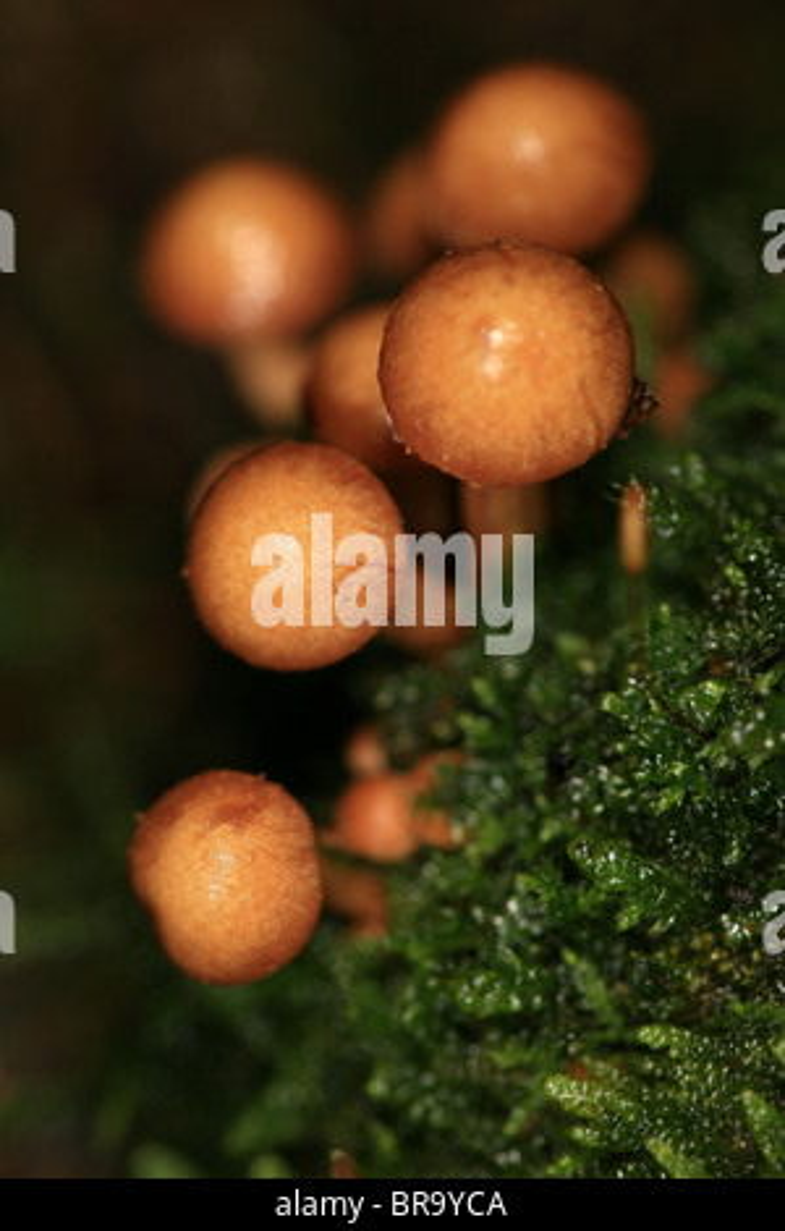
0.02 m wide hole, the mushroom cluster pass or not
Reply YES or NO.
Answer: NO
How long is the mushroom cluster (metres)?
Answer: It's about 0.063 m long.
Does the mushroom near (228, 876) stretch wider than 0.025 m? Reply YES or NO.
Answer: NO
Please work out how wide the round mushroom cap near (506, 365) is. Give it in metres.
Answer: It measures about 0.014 m.
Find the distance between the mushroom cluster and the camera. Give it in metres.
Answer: 0.118 m, roughly.
